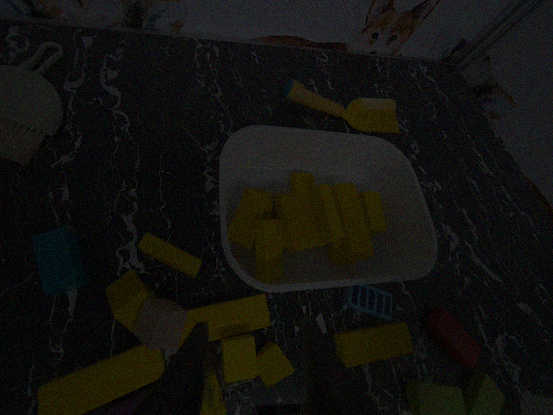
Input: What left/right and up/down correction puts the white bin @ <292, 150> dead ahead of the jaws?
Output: 4.3cm to the right, then 1.1cm up
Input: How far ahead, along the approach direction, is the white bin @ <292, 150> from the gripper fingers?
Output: Approx. 22.0cm
